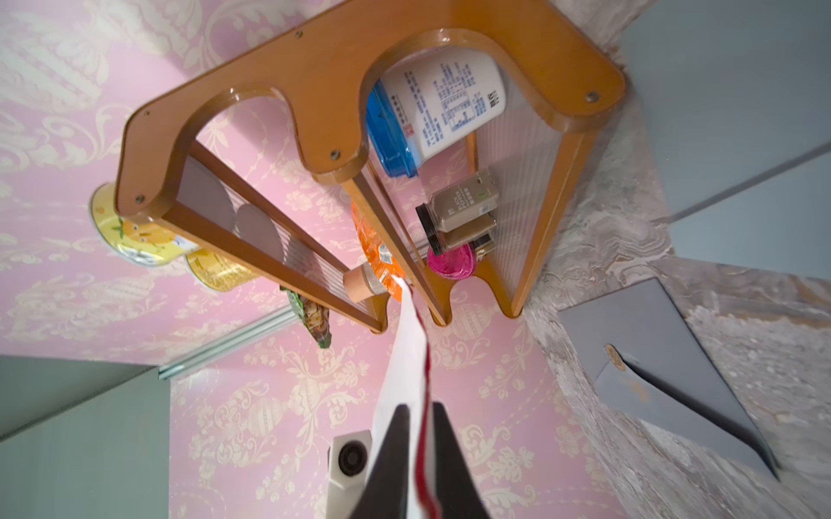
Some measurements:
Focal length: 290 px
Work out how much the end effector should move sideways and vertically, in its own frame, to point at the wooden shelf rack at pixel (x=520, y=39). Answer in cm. Aligning the claw with the wooden shelf rack at pixel (x=520, y=39) in the gripper's frame takes 6.0 cm to the right and 11.7 cm up.
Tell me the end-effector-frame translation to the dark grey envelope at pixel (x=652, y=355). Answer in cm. It's 17.7 cm to the right, 7.4 cm down and 10.4 cm forward.
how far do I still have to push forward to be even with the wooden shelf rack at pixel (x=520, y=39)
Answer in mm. Approx. 146 mm.
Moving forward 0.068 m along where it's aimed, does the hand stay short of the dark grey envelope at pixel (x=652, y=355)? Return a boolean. true
